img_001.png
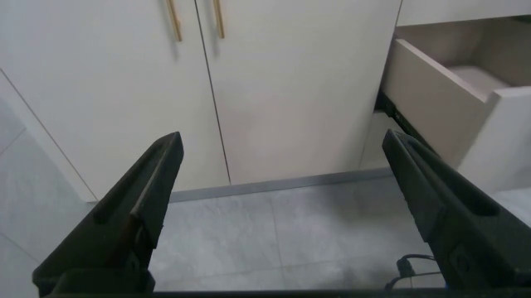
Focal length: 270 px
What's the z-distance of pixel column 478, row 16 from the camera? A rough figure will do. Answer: About 576 millimeters
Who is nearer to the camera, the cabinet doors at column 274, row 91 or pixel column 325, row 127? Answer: The cabinet doors at column 274, row 91
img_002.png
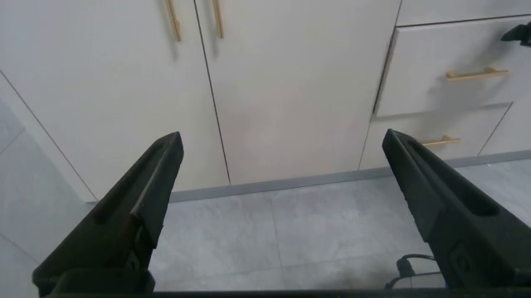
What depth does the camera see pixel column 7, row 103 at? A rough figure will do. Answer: About 570 millimeters
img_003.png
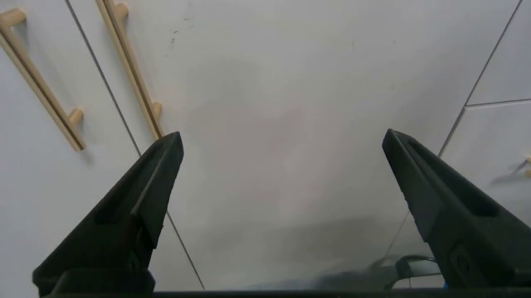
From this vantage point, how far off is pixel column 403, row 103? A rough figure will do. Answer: About 331 millimeters
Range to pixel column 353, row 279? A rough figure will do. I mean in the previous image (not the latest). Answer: About 767 millimeters
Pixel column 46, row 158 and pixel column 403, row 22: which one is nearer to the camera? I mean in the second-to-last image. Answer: Pixel column 403, row 22
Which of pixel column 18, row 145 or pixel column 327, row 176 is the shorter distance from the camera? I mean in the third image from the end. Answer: Pixel column 18, row 145
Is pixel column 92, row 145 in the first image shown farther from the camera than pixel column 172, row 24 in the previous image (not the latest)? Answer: Yes
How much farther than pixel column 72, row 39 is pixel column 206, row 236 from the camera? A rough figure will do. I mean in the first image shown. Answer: About 383 millimeters
